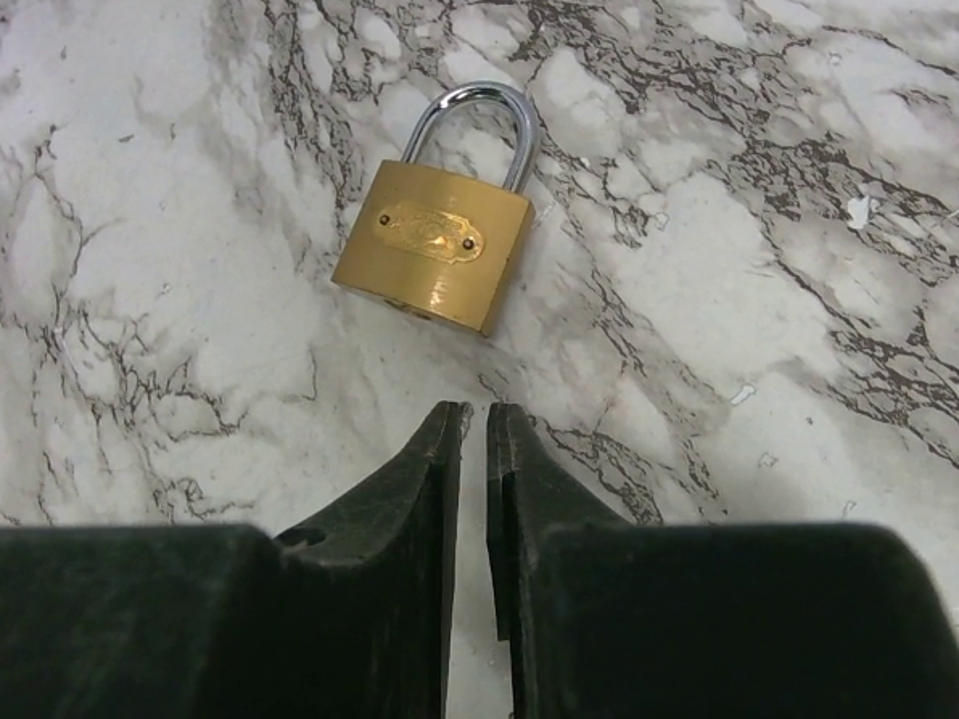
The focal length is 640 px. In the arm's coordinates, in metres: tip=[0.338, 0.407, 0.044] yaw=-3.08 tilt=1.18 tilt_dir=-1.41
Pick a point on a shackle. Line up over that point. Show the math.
Shackle: pixel (472, 92)
Where the gripper would land: (499, 428)
Gap right in the picture ≈ -0.006 m
Gap up in the picture ≈ 0.102 m
Picture right, in the arm's axes = (cos(yaw), sin(yaw)) = (cos(-3.08), sin(-3.08)) = (-0.998, -0.062)
Picture up, in the arm's axes = (-sin(yaw), cos(yaw)) = (0.062, -0.998)
Move = gap right * picture right + gap up * picture up = -0.006 * (-0.998, -0.062) + 0.102 * (0.062, -0.998) = (0.012, -0.101) m
New position = tip + move = (0.338, 0.407) + (0.012, -0.101) = (0.350, 0.306) m
Distance to move = sqrt(0.012^2 + (-0.101)^2) = 0.102 m
Lined up before the move (within 0.02 m)? 0.102 >= 0.02, so no
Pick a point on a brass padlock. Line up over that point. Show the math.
Brass padlock: pixel (435, 240)
Where the gripper would land: (499, 428)
Gap right in the picture ≈ -0.013 m
Gap up in the picture ≈ 0.048 m
Picture right, in the arm's axes = (cos(yaw), sin(yaw)) = (cos(-3.08), sin(-3.08)) = (-0.998, -0.062)
Picture up, in the arm's axes = (-sin(yaw), cos(yaw)) = (0.062, -0.998)
Move = gap right * picture right + gap up * picture up = -0.013 * (-0.998, -0.062) + 0.048 * (0.062, -0.998) = (0.016, -0.047) m
New position = tip + move = (0.338, 0.407) + (0.016, -0.047) = (0.354, 0.360) m
Distance to move = sqrt(0.016^2 + (-0.047)^2) = 0.050 m
Lined up before the move (within 0.02 m)? 0.050 >= 0.02, so no
